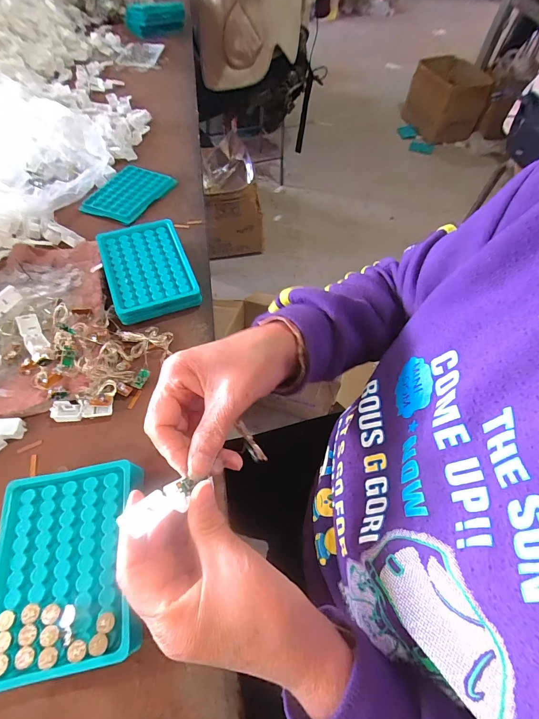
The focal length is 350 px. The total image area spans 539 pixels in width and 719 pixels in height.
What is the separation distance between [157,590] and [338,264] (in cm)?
158.1

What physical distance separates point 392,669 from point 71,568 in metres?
0.223

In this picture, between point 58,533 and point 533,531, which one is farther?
point 58,533

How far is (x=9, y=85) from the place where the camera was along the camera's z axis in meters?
0.614

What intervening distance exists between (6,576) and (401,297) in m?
0.390

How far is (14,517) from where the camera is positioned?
0.262 m

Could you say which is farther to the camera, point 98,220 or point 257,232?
point 257,232

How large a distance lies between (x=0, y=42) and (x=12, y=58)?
0.053 metres

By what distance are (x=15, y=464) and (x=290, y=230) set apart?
1.621m

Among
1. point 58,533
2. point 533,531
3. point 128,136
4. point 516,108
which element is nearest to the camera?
point 533,531

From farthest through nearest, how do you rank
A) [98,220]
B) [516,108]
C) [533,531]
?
[516,108]
[98,220]
[533,531]

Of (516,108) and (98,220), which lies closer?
(98,220)

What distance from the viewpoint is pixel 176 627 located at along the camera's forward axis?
16.8 cm

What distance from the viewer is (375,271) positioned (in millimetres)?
367

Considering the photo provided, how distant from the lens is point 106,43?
0.870 meters

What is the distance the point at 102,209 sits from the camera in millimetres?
520

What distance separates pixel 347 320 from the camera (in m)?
0.296

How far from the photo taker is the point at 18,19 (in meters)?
0.770

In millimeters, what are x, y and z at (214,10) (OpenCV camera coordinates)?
(-175, -1110, 1130)

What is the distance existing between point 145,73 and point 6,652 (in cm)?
103.6

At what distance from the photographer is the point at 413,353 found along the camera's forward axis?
0.902 feet

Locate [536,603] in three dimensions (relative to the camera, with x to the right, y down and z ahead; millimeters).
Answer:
(114, 105, 146)

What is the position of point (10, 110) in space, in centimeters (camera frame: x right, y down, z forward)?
(-42.4, -40.7, 57.7)
